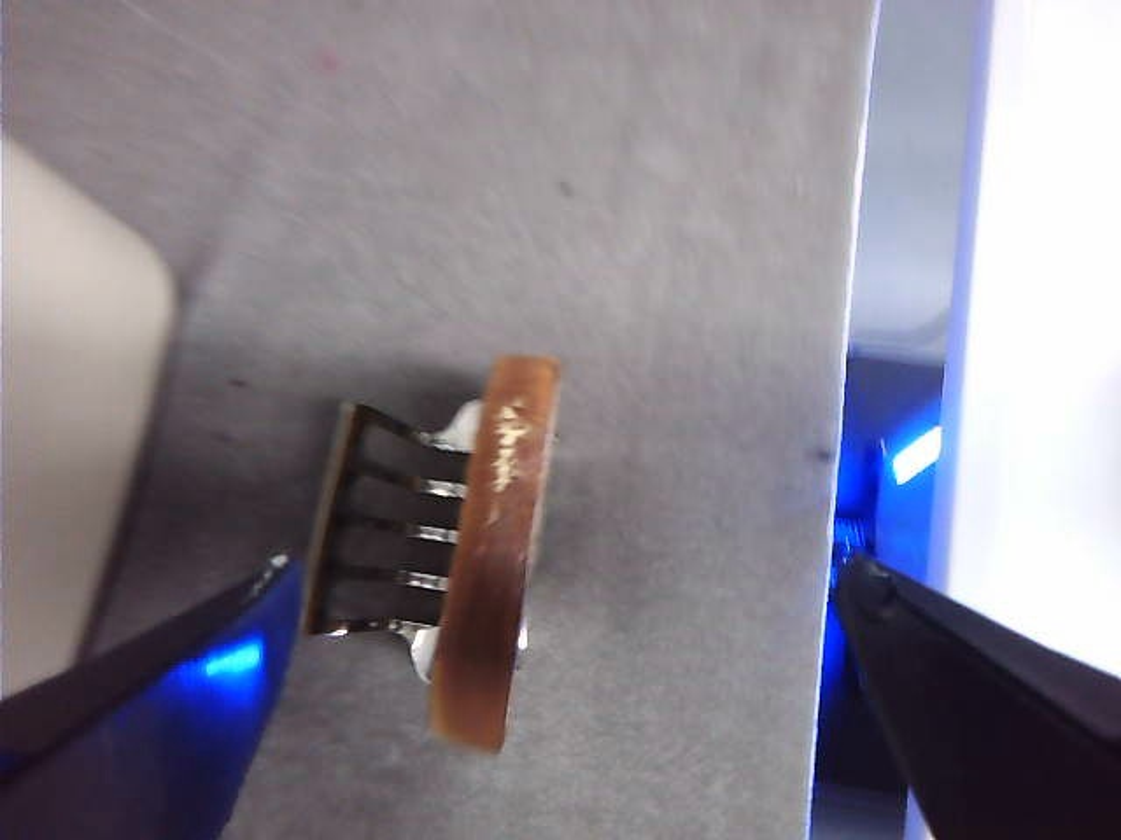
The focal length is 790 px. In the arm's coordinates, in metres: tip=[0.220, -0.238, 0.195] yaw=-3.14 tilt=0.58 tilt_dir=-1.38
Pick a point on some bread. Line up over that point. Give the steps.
Bread: at (501, 541)
Going straight down, the gripper lands at: (633, 587)
Offset right in the image ≈ -0.023 m
Offset up in the image ≈ 0.010 m
Image right, in the arm's axes = (cos(yaw), sin(yaw)) = (cos(-3.14), sin(-3.14)) = (-1.000, -0.002)
Image up, in the arm's axes = (-sin(yaw), cos(yaw)) = (0.002, -1.000)
Move = offset right * image right + offset up * image up = -0.023 * (-1.000, -0.002) + 0.010 * (0.002, -1.000) = (0.023, -0.010) m
Goal = tip + move = (0.220, -0.238) + (0.023, -0.010) = (0.243, -0.248) m
Distance to move = sqrt(0.023^2 + (-0.010)^2) = 0.025 m
Lined up to begin with (within 0.02 m)? 0.025 >= 0.02, so no
